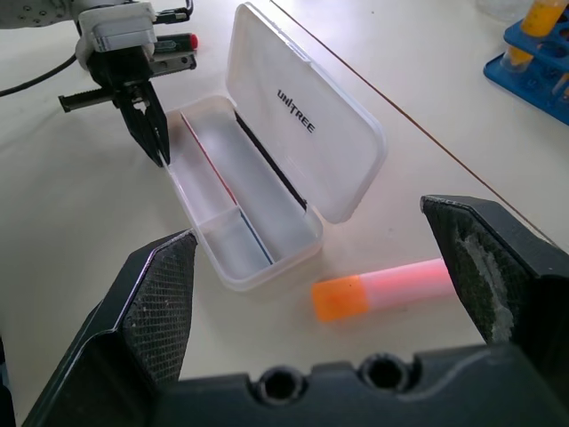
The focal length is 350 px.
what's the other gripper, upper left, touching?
edge of the open plastic box
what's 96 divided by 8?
96 divided by 8 is 12.
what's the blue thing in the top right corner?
It's a blue rack with orange items standing in it.
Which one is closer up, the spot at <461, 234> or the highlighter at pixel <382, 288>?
the spot at <461, 234>
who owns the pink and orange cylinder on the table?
I can't tell who owns it from the photo.
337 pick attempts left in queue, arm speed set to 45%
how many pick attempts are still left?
There are 337 pick attempts left.
